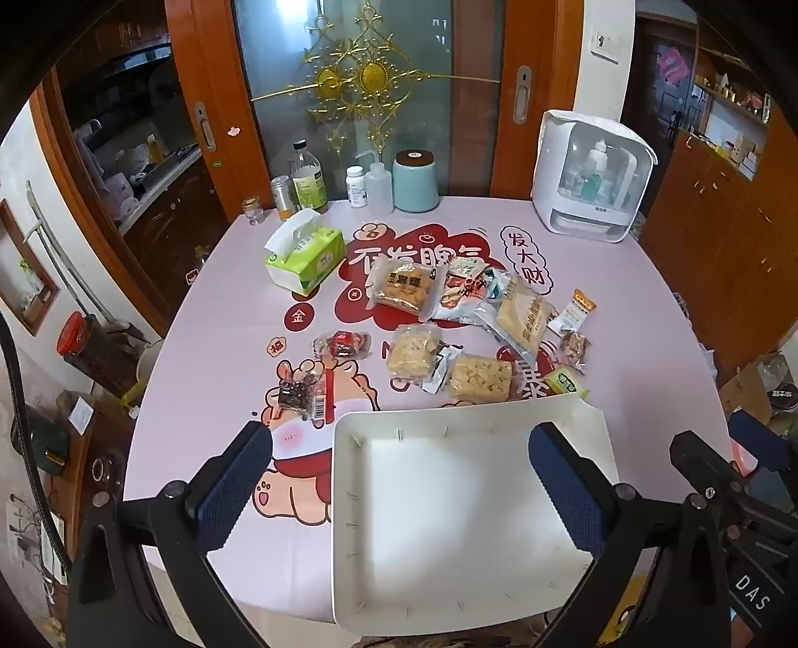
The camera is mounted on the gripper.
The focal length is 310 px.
Between the packet @ <414, 349> and the white tray, the one more in the foreground is the white tray.
The packet @ <414, 349> has a width of 0.067 m.
A string stretched from the white tray @ <450, 536> to the packet @ <414, 349> would measure 0.257 m.
